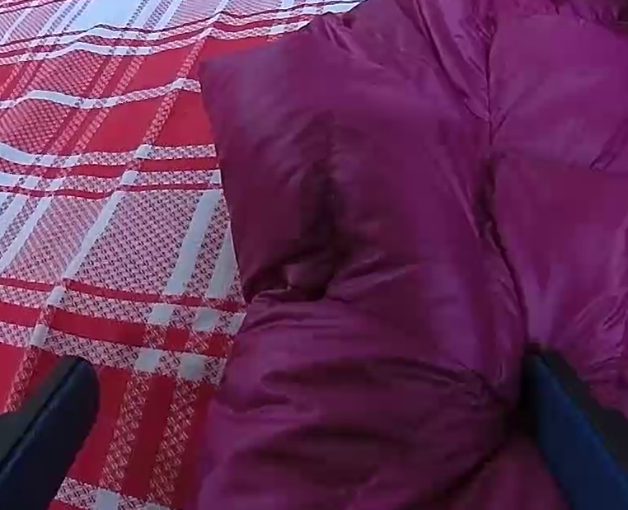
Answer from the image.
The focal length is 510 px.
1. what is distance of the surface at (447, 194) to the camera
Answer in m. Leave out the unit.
0.104
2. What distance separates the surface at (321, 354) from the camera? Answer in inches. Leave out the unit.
3.6
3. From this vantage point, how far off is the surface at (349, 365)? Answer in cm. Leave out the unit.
9.0
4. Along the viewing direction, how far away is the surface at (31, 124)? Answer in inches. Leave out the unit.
7.9
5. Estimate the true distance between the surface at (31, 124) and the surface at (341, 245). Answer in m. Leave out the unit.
0.177
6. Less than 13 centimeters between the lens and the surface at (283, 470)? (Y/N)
Y
